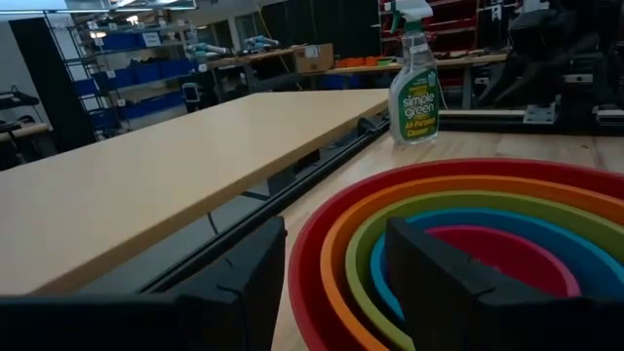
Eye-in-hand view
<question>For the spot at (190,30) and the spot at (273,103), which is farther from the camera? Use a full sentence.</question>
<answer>In this photo, of the spot at (190,30) and the spot at (273,103), the more distant one is the spot at (190,30).</answer>
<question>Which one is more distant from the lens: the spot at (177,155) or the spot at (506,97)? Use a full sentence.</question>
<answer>Comparing how far the spot at (177,155) and the spot at (506,97) are from the camera, the farther is the spot at (177,155).</answer>
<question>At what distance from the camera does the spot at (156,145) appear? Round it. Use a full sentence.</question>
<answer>The range from the camera to the spot at (156,145) is 33 inches.</answer>
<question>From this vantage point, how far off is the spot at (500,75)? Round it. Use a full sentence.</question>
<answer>Relative to the camera, the spot at (500,75) sits at a depth of 19 inches.</answer>
